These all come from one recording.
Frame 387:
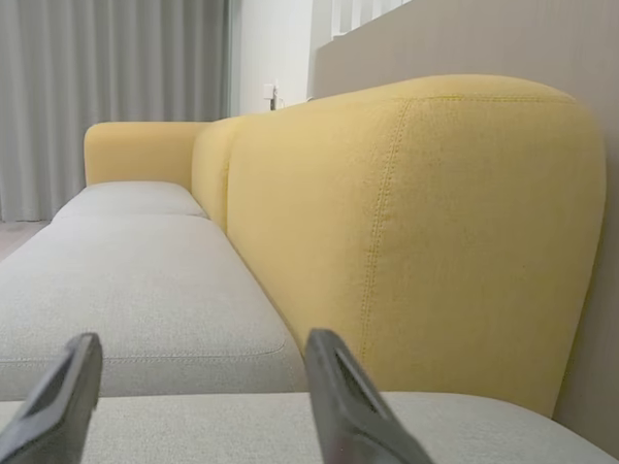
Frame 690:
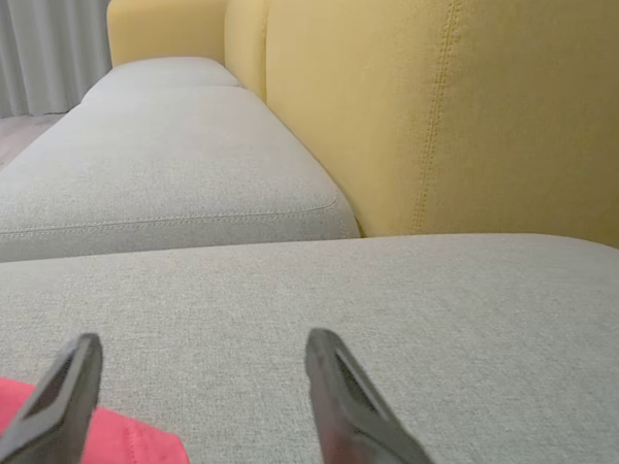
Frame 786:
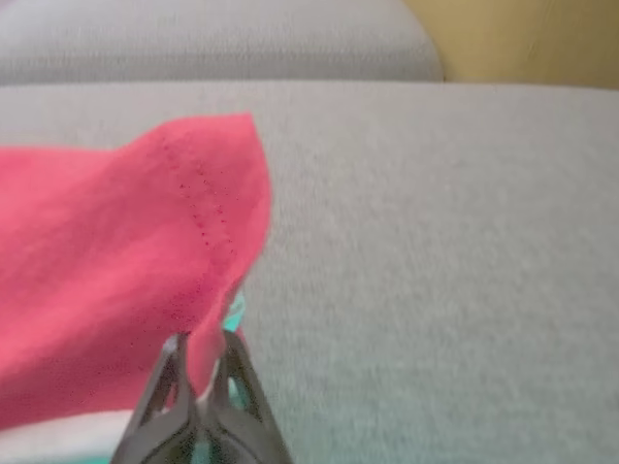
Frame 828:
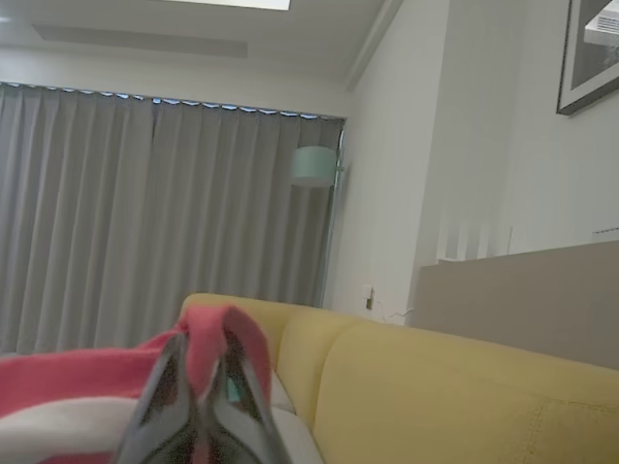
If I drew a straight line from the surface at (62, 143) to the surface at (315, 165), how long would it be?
Roughly 198.5 cm.

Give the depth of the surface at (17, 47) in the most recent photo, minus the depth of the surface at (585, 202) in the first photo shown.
317.1 cm.

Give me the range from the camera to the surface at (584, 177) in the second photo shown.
Roughly 64.8 cm.

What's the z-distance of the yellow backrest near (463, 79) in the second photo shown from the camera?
Roughly 58.8 cm.

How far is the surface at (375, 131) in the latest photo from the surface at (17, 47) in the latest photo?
Roughly 289.3 cm.

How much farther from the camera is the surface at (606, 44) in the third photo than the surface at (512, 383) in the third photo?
Roughly 38.5 cm.

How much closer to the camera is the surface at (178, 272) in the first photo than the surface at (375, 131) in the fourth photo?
214.1 cm.

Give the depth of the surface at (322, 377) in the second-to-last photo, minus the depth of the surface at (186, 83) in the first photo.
-355.9 cm.

